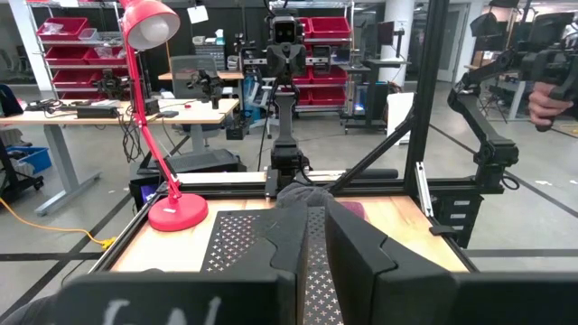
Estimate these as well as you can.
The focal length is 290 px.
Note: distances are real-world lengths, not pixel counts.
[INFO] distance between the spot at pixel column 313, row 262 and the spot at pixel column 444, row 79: 553.4 centimeters.
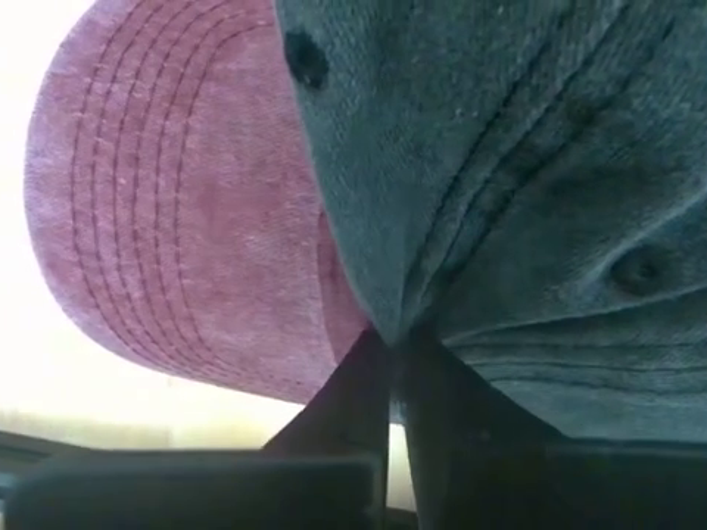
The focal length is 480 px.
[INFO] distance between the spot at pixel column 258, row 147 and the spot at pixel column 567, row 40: 6.1 centimeters.
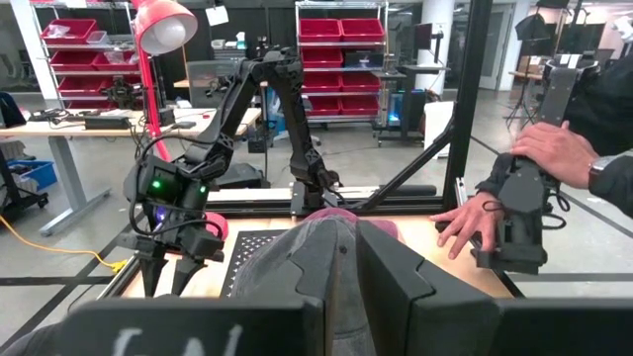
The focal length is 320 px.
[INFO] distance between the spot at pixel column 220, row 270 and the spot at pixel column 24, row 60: 556.1 centimeters.
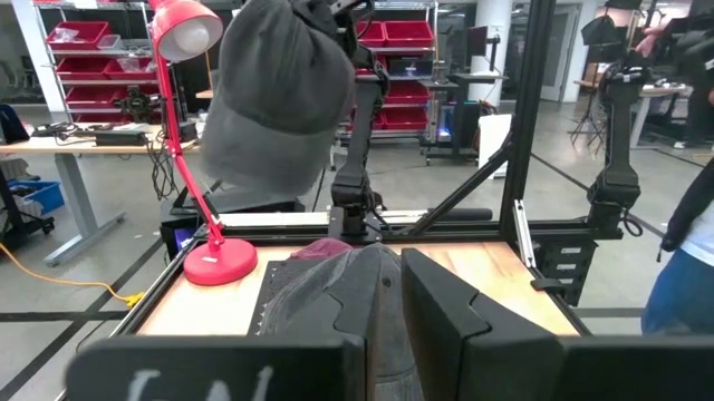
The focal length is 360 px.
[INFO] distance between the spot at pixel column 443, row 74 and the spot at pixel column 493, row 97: 67.8 centimeters.
